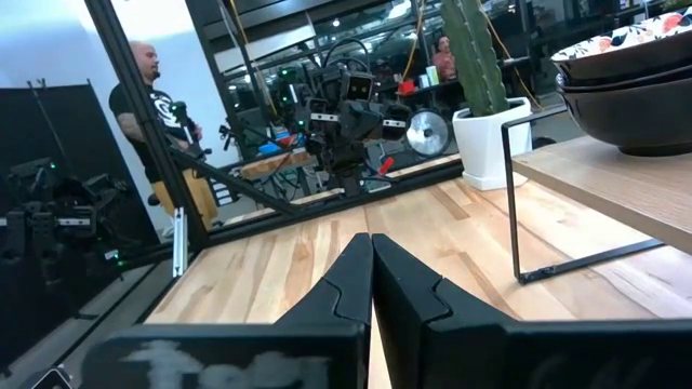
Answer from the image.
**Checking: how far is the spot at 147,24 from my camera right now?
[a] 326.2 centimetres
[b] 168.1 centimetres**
a

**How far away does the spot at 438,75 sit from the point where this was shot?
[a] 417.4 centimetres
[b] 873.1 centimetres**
a

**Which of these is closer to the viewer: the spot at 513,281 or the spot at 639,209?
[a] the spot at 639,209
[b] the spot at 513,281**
a

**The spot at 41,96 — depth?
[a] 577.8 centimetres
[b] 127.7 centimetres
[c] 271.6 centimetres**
c

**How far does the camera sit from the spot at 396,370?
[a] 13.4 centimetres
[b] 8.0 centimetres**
b

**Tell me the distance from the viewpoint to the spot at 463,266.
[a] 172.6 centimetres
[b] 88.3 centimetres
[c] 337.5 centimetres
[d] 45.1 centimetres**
d

